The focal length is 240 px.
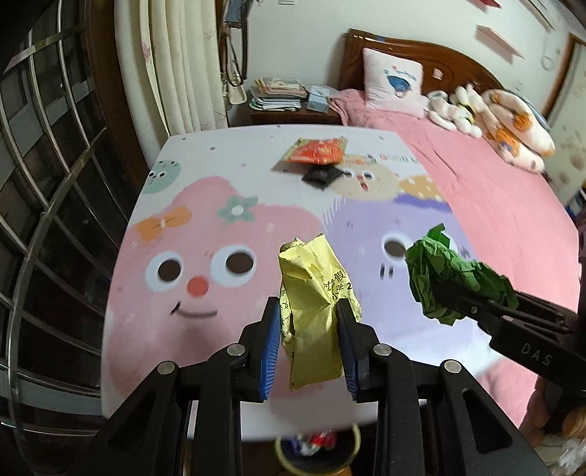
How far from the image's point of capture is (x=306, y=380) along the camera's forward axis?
107 millimetres

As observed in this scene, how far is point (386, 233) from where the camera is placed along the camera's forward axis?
0.378 m

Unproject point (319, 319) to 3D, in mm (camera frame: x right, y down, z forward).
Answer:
(12, 38, 108)

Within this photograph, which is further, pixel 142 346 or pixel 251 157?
pixel 251 157

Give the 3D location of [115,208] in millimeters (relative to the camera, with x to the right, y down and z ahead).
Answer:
(-650, -111, 685)

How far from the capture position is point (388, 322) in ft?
0.929

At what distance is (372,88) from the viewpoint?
107.8 centimetres

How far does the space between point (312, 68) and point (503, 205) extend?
1.327 meters

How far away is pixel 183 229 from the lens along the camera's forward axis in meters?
0.371

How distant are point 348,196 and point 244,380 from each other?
0.401m

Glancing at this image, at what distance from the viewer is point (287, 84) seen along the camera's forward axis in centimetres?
112.3

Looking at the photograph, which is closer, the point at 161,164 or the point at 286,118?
the point at 161,164

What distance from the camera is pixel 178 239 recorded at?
0.359 m

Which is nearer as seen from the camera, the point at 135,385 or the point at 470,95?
the point at 135,385

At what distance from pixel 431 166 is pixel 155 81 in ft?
3.288

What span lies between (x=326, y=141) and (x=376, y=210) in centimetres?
18.9

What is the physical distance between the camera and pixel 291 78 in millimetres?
1236

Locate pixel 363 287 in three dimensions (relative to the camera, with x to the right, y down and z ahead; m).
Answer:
(0.098, 0.069, 0.316)

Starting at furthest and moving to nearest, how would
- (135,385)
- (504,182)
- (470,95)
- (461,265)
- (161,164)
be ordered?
(470,95) → (504,182) → (161,164) → (135,385) → (461,265)

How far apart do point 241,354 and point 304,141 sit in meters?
0.538

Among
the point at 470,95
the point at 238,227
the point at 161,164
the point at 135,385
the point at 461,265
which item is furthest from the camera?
the point at 470,95

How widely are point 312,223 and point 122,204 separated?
0.772 metres

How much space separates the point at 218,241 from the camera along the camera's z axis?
35.9 centimetres
